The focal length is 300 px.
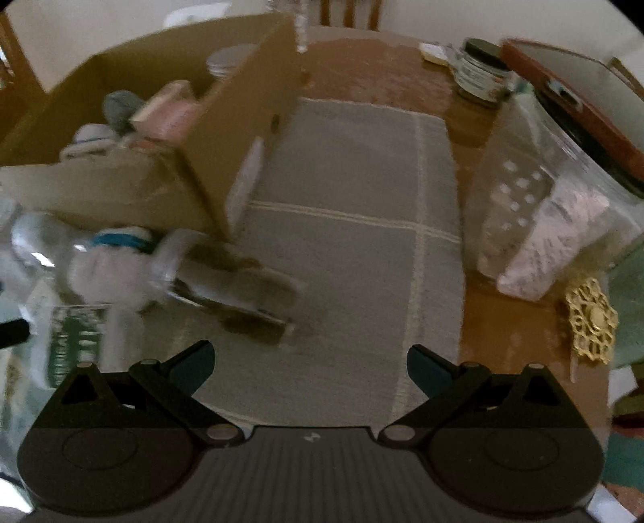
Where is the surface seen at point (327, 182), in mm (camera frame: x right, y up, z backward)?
(10, 75, -235)

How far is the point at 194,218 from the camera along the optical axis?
0.17 meters

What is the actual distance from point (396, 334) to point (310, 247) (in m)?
0.08

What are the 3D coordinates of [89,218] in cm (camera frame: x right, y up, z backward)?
(-18.6, 4.7, -19.2)

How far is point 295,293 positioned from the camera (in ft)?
0.63

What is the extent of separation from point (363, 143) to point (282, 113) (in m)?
0.08

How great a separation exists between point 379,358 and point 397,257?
71mm

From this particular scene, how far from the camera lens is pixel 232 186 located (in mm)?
182

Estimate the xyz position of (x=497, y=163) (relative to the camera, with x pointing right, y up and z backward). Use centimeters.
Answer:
(12.8, 7.9, -17.3)

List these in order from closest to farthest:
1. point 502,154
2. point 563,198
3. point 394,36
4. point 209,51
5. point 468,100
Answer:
point 563,198, point 502,154, point 209,51, point 468,100, point 394,36

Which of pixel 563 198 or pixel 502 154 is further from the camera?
pixel 502 154

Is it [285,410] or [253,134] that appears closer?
[285,410]

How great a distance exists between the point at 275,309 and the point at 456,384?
4.85 inches

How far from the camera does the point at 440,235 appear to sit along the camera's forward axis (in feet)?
0.69

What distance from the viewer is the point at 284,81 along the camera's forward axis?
9.10 inches

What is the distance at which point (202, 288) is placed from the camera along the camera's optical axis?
0.16m

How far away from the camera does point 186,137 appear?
120mm

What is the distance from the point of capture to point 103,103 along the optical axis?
11.44 inches

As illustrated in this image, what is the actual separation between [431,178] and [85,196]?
27.3cm

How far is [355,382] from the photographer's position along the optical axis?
0.17 meters

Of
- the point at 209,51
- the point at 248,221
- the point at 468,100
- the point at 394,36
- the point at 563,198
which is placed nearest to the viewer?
the point at 563,198

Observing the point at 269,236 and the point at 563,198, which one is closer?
the point at 563,198

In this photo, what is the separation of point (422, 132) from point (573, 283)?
19.9cm
